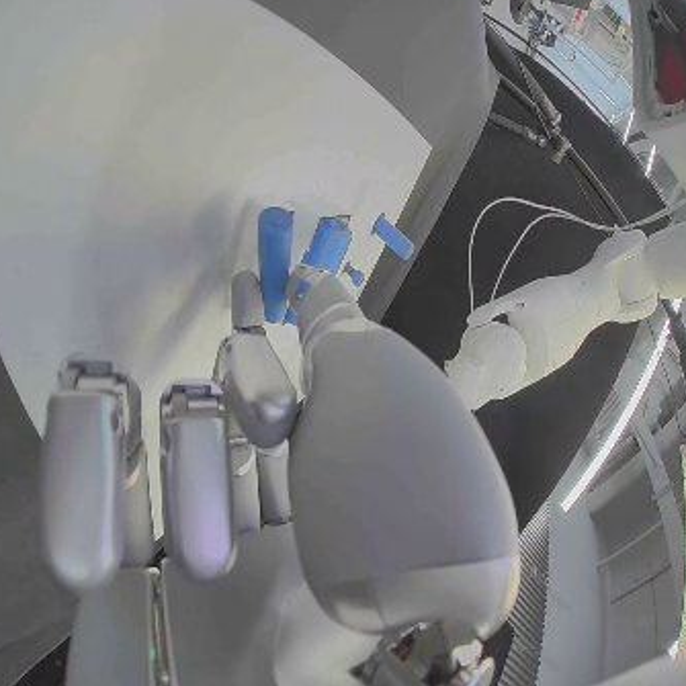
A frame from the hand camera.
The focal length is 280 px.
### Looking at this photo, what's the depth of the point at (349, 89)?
The distance between the lens and the point at (349, 89) is 5 in.

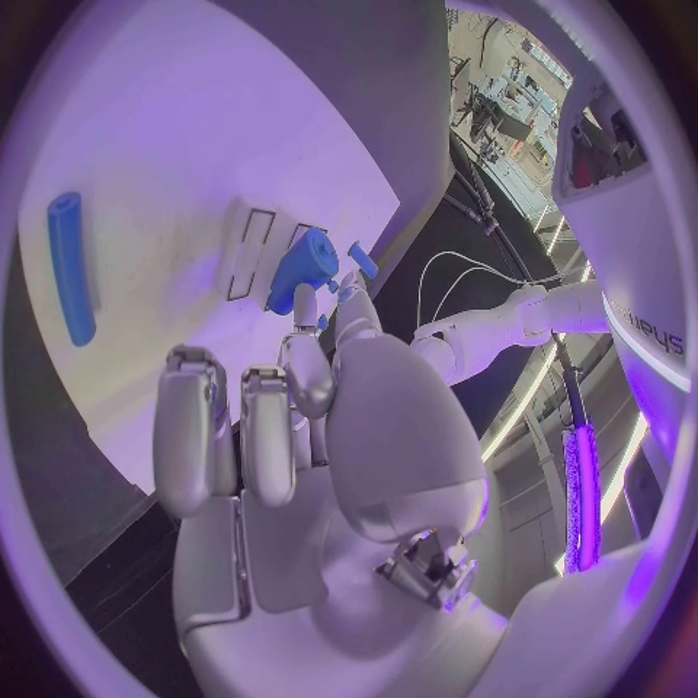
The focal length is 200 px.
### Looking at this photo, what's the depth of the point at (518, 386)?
The distance between the lens and the point at (518, 386) is 90 in.

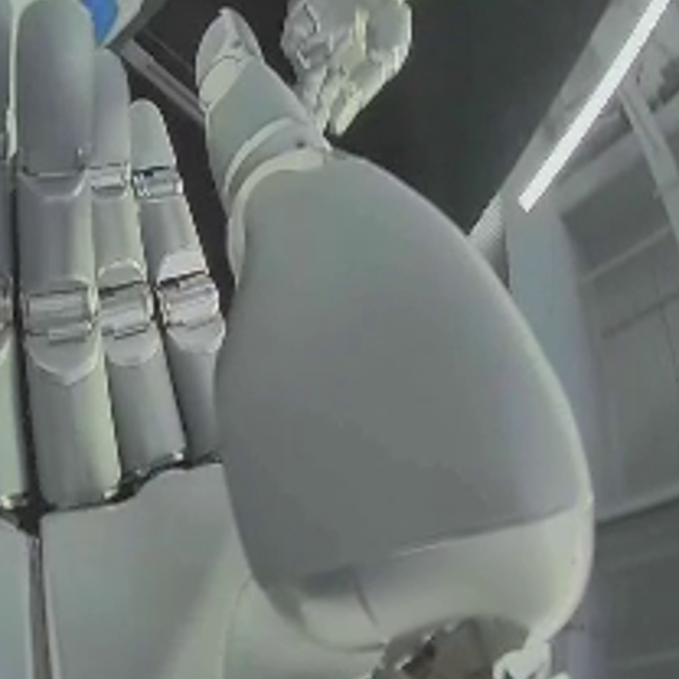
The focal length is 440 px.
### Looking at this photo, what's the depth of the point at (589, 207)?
The distance between the lens and the point at (589, 207) is 114 in.

